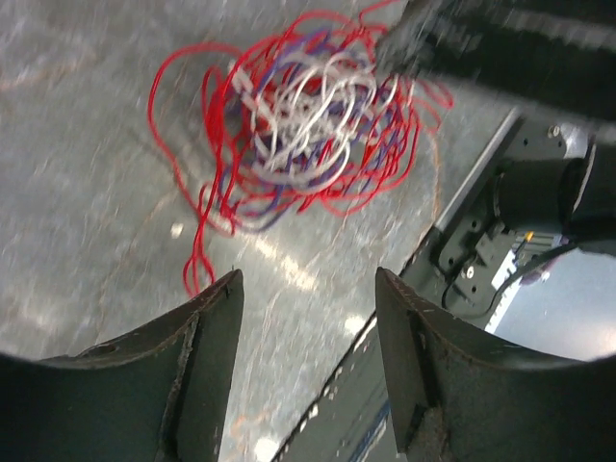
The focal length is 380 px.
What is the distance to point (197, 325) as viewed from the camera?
0.300 ft

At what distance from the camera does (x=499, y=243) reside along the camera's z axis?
333 mm

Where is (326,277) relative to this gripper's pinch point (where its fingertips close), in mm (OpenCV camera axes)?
(11, 13, 116)

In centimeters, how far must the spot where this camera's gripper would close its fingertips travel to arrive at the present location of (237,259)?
9.5

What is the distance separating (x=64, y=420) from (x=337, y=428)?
0.265 metres

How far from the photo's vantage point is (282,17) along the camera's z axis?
23.6 cm

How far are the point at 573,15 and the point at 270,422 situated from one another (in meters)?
0.259

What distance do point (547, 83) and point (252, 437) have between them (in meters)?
0.250

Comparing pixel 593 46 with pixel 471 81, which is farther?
pixel 471 81

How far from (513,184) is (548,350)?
0.689 ft

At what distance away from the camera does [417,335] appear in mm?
90

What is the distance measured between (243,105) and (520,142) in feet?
0.854

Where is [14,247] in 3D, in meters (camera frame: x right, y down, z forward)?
(-0.144, 0.008, 0.180)

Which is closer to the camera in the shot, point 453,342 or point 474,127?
point 453,342

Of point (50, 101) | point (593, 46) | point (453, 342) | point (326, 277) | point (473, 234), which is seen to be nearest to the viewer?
point (453, 342)

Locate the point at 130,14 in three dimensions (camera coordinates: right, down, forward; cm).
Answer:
(-9.6, -11.4, 19.6)

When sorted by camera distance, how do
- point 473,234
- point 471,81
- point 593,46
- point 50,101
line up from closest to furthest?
point 593,46, point 471,81, point 50,101, point 473,234

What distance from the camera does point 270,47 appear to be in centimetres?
22.9

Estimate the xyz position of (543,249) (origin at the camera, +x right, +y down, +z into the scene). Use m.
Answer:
(0.223, 0.017, 0.364)

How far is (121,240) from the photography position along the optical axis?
202 mm

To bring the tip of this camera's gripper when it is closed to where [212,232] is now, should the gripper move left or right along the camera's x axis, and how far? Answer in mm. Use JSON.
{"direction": "left", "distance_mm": 58}

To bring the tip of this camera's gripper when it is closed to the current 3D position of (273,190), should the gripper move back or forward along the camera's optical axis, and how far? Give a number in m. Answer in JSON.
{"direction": "forward", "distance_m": 0.089}

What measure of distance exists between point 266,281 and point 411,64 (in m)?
0.159

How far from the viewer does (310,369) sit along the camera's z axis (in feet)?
0.865

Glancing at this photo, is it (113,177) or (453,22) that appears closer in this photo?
(453,22)

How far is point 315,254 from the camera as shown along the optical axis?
0.259 metres

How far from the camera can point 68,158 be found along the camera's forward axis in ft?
0.616
